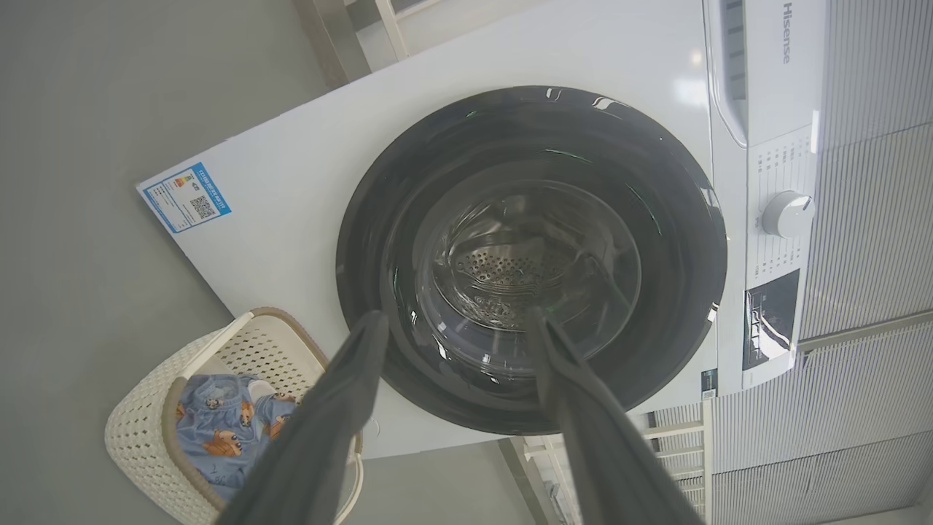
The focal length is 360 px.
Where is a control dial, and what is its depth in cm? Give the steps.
Position in the image: (786, 213)
Edges: (765, 207), (811, 221)
Span in pixels = sqrt((811 - 765)^2 + (221 - 207)^2) = 48 px
Physical span ≈ 5.6 cm
Distance = focal length * physical span / span in pixels = 360 * 5.6 / 48 = 42.0 cm
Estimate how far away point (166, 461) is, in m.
0.334
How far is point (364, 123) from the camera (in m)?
0.395
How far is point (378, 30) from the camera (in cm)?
115.5
